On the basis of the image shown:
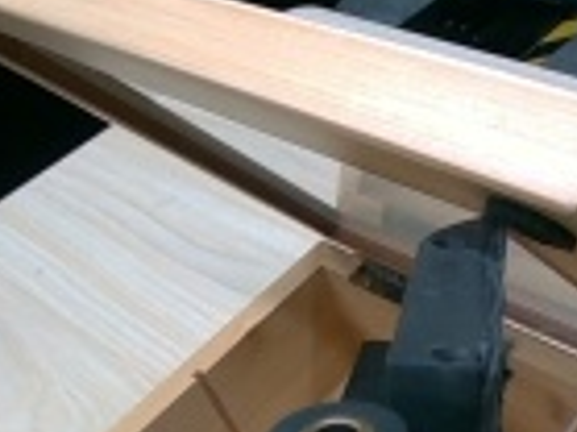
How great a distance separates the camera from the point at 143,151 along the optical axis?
0.65 meters

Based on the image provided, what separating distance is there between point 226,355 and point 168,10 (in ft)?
0.79

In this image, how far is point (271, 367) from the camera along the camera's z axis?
386 millimetres

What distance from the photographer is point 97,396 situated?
48.4 centimetres

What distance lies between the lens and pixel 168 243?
56.2cm

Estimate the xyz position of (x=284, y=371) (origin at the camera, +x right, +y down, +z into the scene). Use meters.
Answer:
(0.000, 0.066, 0.392)

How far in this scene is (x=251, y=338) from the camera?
1.219 feet

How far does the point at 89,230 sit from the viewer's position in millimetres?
596

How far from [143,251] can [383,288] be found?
0.23 m

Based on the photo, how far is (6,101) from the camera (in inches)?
54.01

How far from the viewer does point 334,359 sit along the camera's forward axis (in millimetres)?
411

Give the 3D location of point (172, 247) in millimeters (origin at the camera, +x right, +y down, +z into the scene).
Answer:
(-64, 18, 558)
